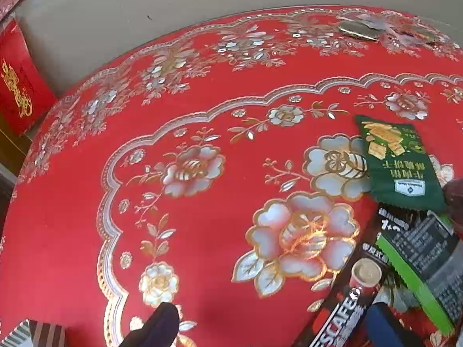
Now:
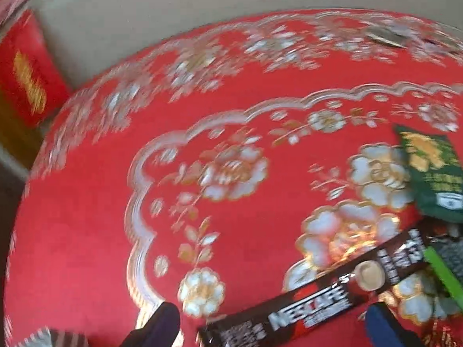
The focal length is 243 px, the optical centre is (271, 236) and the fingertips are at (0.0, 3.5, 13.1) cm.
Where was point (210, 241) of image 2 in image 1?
[167, 236]
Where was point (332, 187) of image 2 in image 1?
[285, 179]
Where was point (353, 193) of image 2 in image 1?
[306, 185]
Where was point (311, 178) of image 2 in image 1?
[265, 172]
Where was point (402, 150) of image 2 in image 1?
[362, 139]
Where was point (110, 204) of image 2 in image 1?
[85, 205]
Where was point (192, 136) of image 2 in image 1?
[159, 137]
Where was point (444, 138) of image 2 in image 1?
[409, 126]
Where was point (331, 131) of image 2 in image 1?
[290, 124]
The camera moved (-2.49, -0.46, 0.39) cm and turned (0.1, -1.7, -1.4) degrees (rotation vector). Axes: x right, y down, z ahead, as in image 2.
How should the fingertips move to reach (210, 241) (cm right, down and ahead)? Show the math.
In image 1: (167, 236)
Lens distortion: too large to triangulate
Depth ≈ 14.4 cm
Right of the camera = (x - centre x) · depth / focal length = (210 - 271) · 14.4 / 243 = -3.6 cm
Down from the camera = (y - centre y) · depth / focal length = (241 - 236) · 14.4 / 243 = 0.3 cm
Offset = (right, down, depth) - fingertips = (-3.6, 0.3, 14.4) - (0.0, 3.5, 13.1) = (-3.6, -3.2, 1.3) cm
Between the fingers? no
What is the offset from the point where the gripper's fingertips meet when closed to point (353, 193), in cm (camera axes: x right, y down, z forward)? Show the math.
In image 1: (306, 185)
Lens distortion: too large to triangulate
Depth ≈ 14.8 cm
Right of the camera ≈ 5.2 cm
Down from the camera ≈ -2.7 cm
Offset = (right, down, depth) - fingertips = (5.2, -2.7, 14.8) - (0.0, 3.5, 13.1) = (5.2, -6.2, 1.7) cm
Between the fingers? no
